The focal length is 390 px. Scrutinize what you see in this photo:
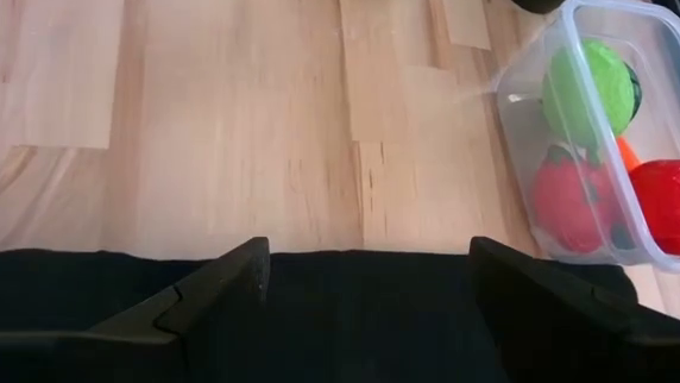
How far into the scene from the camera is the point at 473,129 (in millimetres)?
289

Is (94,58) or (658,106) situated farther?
(658,106)

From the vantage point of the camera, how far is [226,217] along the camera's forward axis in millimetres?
211

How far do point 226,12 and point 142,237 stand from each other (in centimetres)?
15.0

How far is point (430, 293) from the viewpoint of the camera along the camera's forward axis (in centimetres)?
23.3

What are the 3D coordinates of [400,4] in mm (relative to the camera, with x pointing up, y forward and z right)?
(147, 300, 47)

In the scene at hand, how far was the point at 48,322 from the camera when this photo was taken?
15.4 cm

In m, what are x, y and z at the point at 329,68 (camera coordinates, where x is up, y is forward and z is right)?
(0.083, 0.261, -0.007)

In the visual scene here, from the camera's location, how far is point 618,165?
20.3 cm

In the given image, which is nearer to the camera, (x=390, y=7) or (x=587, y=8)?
(x=587, y=8)

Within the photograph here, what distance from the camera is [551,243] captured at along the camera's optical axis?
25.8 centimetres

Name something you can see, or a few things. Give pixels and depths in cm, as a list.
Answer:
- black cloth (366, 314): 21.3 cm

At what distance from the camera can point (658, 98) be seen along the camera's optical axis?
0.896ft

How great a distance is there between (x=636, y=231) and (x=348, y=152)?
0.161 meters

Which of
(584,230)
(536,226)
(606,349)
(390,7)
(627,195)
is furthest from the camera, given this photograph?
(390,7)

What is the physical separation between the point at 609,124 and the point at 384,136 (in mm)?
128

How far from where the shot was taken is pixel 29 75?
197mm

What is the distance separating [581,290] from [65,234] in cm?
20.8
